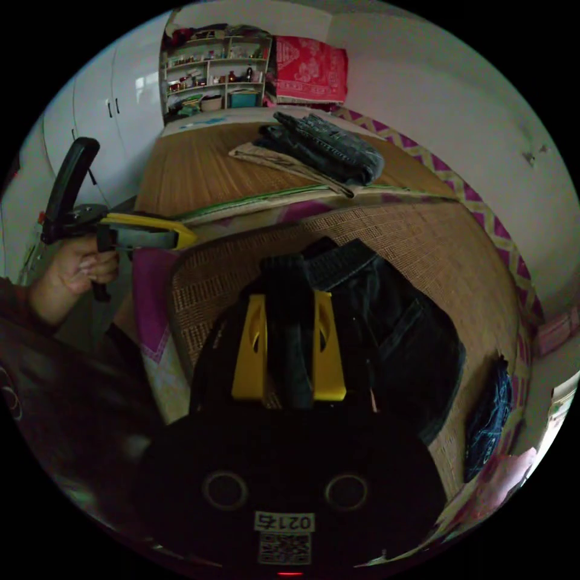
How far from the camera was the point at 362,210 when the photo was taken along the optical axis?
0.481 m

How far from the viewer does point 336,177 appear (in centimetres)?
44.6

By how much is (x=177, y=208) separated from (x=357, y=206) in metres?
0.540

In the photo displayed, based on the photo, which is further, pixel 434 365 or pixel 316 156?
pixel 316 156

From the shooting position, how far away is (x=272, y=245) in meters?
0.353

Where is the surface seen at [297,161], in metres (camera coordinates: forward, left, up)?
(0.465, -0.016, 0.442)

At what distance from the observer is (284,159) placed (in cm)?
47.4

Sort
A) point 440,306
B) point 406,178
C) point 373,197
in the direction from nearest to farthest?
point 440,306 → point 373,197 → point 406,178

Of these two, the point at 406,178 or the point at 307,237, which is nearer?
the point at 307,237

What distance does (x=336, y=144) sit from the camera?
39.6 cm

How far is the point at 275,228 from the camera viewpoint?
1.232 ft

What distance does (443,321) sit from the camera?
0.340 meters

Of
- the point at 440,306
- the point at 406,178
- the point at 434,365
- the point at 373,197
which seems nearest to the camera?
the point at 434,365

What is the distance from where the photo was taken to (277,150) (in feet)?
1.522

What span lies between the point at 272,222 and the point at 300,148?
0.297m

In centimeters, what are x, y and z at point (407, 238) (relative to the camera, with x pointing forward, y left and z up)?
(47.0, -37.5, 18.5)

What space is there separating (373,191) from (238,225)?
0.530 m

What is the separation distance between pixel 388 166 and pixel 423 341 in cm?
101.3

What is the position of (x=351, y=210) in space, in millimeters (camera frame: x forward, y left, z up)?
(468, -180, 258)

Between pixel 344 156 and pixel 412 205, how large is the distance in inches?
16.70

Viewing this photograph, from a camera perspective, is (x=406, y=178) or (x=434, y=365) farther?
(x=406, y=178)

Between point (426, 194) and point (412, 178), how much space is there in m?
0.160

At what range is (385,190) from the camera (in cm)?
58.1
